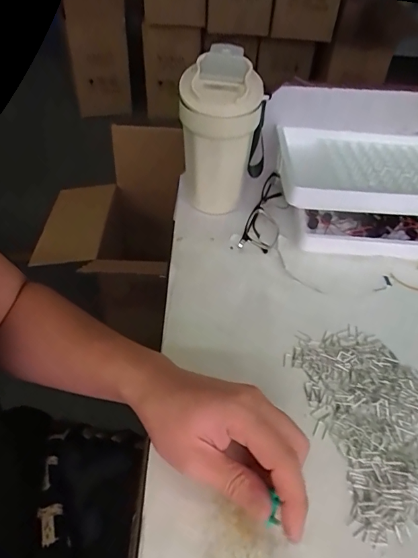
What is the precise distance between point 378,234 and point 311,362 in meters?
0.183

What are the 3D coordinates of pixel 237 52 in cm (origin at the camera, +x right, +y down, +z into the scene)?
(3.0, -23.5, 43.9)

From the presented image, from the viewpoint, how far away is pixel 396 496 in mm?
313

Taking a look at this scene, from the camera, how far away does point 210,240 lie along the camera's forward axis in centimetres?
50.4

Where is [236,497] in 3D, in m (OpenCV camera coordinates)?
(0.018, 0.142, 0.275)

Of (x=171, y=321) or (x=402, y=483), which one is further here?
(x=171, y=321)

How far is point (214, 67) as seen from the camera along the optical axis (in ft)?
1.449

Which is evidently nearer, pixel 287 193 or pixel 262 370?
pixel 262 370

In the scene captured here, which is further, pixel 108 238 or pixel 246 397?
pixel 108 238

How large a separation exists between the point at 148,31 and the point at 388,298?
6.308 feet

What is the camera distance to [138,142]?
3.088ft

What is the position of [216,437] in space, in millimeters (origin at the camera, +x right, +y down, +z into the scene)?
(5, 106, 283)

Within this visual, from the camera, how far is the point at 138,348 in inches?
14.18

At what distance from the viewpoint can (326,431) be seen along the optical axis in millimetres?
350

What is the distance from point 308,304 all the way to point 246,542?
0.230m

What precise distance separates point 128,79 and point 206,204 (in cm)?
189.0

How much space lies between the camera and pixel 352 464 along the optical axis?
0.331 metres

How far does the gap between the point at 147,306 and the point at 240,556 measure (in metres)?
0.671

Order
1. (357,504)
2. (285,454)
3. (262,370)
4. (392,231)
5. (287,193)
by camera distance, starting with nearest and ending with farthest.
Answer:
(285,454) → (357,504) → (262,370) → (287,193) → (392,231)

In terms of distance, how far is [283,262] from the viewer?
0.476m

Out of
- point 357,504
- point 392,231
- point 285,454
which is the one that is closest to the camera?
point 285,454

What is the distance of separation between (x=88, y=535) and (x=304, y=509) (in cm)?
21.8

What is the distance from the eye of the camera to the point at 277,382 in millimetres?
381
